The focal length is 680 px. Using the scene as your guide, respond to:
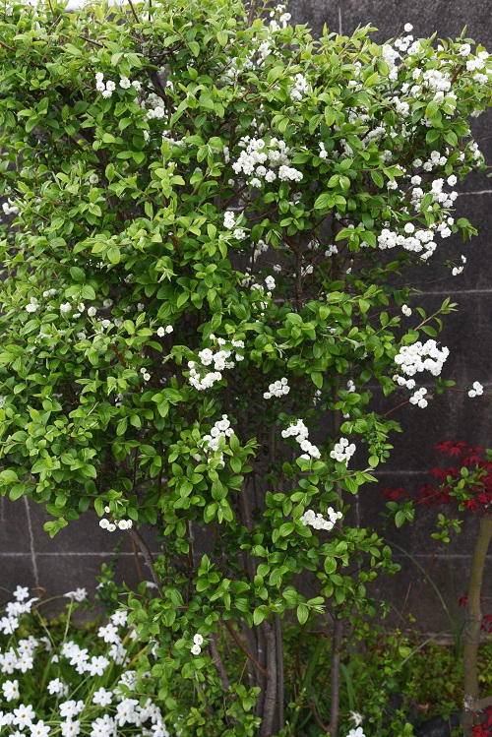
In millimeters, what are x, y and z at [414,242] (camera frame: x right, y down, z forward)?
(485, -362, 1948)

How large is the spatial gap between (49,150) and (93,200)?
400 mm

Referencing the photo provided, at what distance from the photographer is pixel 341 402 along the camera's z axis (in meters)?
2.07

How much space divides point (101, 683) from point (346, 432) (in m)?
1.58

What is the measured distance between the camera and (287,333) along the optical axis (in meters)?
1.90

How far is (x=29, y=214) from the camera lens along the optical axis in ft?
6.60

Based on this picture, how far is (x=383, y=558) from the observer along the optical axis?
2375 millimetres

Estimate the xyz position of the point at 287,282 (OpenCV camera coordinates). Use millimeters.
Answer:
(151, -309, 2449)

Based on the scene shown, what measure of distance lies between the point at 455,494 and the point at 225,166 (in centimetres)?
137

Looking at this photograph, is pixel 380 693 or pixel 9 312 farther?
pixel 380 693

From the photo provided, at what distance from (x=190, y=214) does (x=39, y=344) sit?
1.87 feet

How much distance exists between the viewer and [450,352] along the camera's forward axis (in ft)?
9.64

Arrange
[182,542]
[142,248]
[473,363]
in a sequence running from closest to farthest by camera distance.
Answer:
[142,248] < [182,542] < [473,363]

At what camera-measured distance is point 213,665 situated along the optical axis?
7.75 feet

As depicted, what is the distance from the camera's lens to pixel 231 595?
79.7 inches

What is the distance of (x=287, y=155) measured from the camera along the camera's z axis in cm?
196

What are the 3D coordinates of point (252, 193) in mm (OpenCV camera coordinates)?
(26, -720, 2787)

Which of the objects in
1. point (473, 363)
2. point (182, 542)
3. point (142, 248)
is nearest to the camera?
point (142, 248)

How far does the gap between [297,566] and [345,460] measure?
0.35 meters

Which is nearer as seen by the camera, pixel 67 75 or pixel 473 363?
pixel 67 75

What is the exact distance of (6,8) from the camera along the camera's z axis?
2.04m

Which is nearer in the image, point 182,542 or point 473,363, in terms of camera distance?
point 182,542

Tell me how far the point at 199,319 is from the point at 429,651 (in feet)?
6.59
